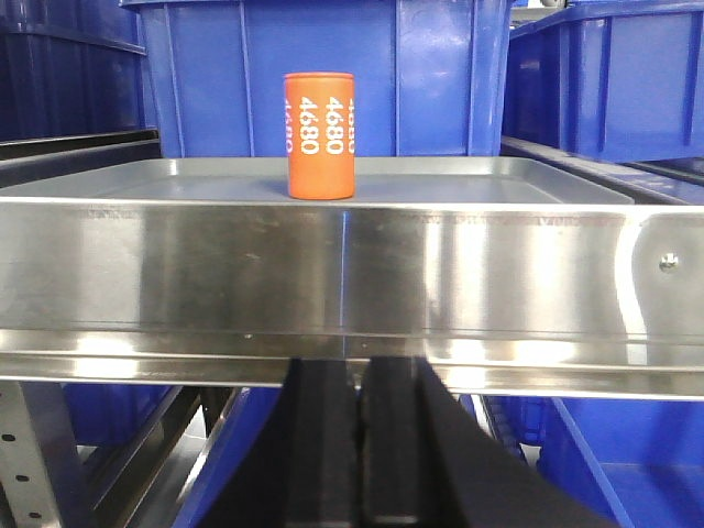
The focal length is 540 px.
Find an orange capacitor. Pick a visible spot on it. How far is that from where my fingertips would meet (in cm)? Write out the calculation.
Where the fingertips would meet: at (351, 381), depth ≈ 12.0 cm
Orange capacitor: at (319, 96), depth ≈ 34.7 cm
Ahead = object depth - fingertip depth = 34.7 - 12.0 = 22.7 cm
Right of the fingertips ≈ -2.0 cm
Down from the fingertips ≈ -12.6 cm
Total distance = √(ahead² + right² + down²) = √(22.7² + (-2.0)² + (-12.6)²) = 26.0 cm
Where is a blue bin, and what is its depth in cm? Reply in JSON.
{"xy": [605, 77], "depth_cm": 61.5}
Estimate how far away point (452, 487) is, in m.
0.08
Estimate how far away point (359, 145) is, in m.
0.52
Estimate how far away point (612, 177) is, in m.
0.34
